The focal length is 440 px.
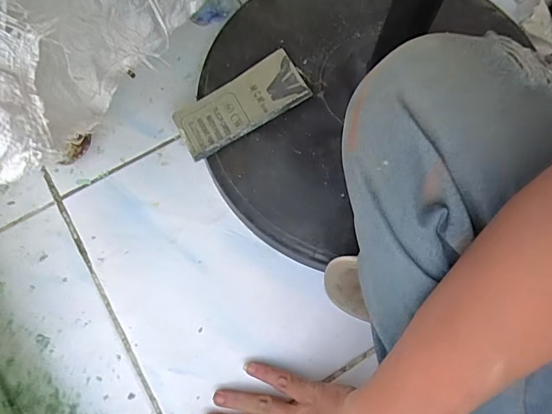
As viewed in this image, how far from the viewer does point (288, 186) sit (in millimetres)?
434

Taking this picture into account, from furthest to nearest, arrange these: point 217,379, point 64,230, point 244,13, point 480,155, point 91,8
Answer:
point 244,13 > point 64,230 > point 217,379 > point 91,8 > point 480,155

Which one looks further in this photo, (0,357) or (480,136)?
(0,357)

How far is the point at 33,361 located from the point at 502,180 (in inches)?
16.85

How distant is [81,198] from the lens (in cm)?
47.9

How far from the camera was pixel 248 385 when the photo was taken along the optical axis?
1.345 feet

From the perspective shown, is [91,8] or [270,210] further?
[270,210]

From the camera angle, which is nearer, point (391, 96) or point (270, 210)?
point (391, 96)

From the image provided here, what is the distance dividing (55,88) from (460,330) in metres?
0.370

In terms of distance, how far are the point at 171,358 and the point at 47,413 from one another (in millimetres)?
122

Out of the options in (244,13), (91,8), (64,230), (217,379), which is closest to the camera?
(91,8)

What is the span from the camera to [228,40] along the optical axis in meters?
0.500

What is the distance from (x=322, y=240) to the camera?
1.390 ft

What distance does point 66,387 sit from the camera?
0.416m

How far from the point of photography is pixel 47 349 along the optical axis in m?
0.423

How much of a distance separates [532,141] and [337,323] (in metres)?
0.243

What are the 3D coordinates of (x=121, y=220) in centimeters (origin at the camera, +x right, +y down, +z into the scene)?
(-16.4, 1.4, 47.0)

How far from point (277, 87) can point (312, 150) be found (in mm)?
81

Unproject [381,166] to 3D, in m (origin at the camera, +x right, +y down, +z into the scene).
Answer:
(0.068, -0.026, 0.283)

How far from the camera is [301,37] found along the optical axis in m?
0.480

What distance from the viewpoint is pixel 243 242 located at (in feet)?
1.500

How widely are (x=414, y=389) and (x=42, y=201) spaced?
16.39 inches

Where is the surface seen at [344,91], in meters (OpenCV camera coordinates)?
(0.069, -0.116, 0.445)
